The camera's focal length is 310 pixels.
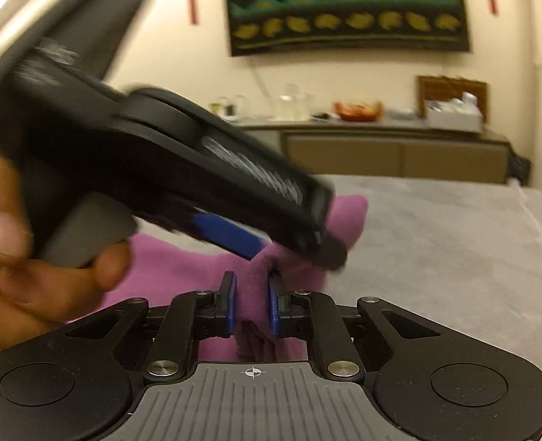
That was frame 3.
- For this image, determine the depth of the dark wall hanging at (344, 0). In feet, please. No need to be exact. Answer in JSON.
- {"result_ft": 4}
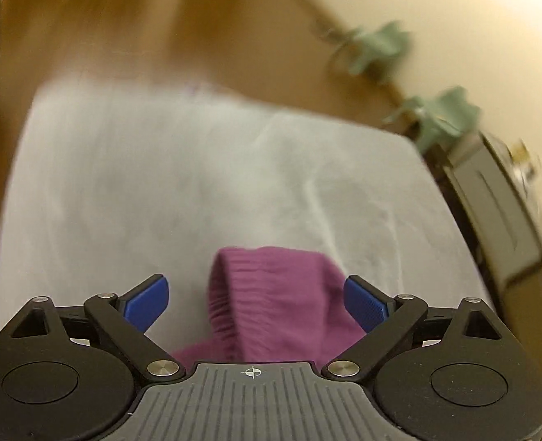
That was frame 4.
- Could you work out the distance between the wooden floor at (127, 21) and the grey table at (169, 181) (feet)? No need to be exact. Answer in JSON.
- {"result_ft": 5}
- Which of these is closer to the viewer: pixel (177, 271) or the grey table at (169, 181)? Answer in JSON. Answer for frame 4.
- {"result": "pixel (177, 271)"}
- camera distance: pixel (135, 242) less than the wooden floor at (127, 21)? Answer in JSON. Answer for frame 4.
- {"result": true}
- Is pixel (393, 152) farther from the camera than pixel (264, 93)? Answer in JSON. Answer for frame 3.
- {"result": false}
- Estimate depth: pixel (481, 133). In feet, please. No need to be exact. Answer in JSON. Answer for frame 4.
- {"result_ft": 4}
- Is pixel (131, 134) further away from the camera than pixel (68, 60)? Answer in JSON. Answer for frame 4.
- {"result": false}
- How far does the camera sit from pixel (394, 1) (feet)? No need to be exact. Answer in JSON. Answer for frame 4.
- {"result_ft": 5}
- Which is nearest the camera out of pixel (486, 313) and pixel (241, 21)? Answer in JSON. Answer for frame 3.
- {"result": "pixel (486, 313)"}
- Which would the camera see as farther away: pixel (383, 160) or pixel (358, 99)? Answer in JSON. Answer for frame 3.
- {"result": "pixel (358, 99)"}
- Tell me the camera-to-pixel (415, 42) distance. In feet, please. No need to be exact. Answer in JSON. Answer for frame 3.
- {"result_ft": 4}
